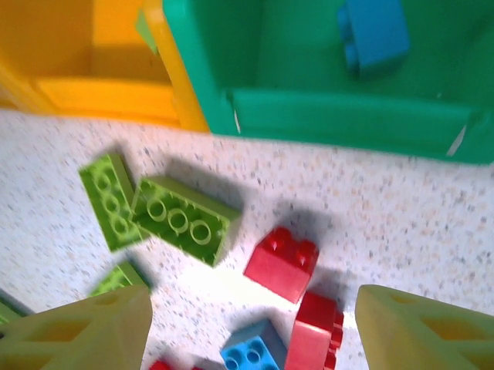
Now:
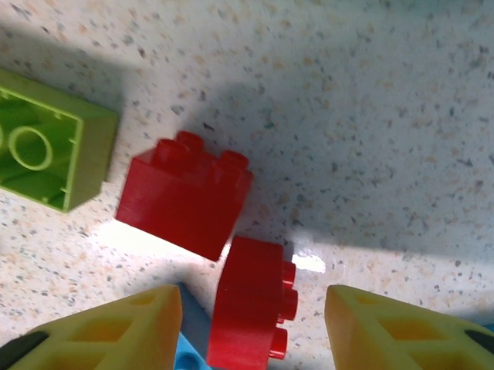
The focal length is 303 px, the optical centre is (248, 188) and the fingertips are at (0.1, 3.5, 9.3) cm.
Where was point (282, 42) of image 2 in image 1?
[339, 181]
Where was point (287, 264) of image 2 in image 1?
[339, 313]
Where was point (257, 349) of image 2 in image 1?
[316, 364]
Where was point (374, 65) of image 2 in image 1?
[394, 197]
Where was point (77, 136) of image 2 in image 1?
[226, 229]
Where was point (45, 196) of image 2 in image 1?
[203, 257]
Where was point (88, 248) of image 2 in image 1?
[213, 289]
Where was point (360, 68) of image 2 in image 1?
[386, 197]
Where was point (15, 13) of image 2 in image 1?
[195, 158]
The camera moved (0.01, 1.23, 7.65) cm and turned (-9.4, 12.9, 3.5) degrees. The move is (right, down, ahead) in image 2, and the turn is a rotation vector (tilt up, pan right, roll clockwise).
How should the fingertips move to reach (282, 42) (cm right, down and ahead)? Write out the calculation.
In image 1: (339, 181)
Lens distortion: small
With the camera's turn undone = (339, 181) rotated by (9.4, -12.9, -3.5) degrees = (267, 128)
Shift in y = 128 - 42 = 86 px
Pixels from centre = 128 - 188 = -60 px
Depth = (focal length * move down - pixels from centre * move ahead) / shift = (303 * 1.23 - (-60) * 7.65) / 86 = (372.69 - (-459)) / 86 = 831.69 / 86 = 9.7 cm
Right of the camera = (x - centre x) * depth / focal length = (282 - 248) * 9.7 / 303 = 1.1 cm
Down from the camera = (y - centre y) * depth / focal length = (42 - 188) * 9.7 / 303 = -4.7 cm
From the fingertips = (right, down, depth) - fingertips = (1.1, -4.7, 9.7) - (0.1, 3.5, 9.3) = (1.0, -8.2, 0.4) cm
Would closing now pinch that exact spot? no
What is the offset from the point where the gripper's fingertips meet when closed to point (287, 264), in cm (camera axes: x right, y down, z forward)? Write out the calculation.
In image 1: (339, 313)
Lens distortion: small, but the parallax is too slight for a reliable depth
Depth ~ 10.7 cm
Right of the camera = (x - centre x) * depth / focal length = (287 - 248) * 10.7 / 303 = 1.4 cm
Down from the camera = (y - centre y) * depth / focal length = (264 - 188) * 10.7 / 303 = 2.7 cm
From the fingertips = (right, down, depth) - fingertips = (1.4, 2.7, 10.7) - (0.1, 3.5, 9.3) = (1.3, -0.8, 1.4) cm
Would closing now pinch that exact spot? no
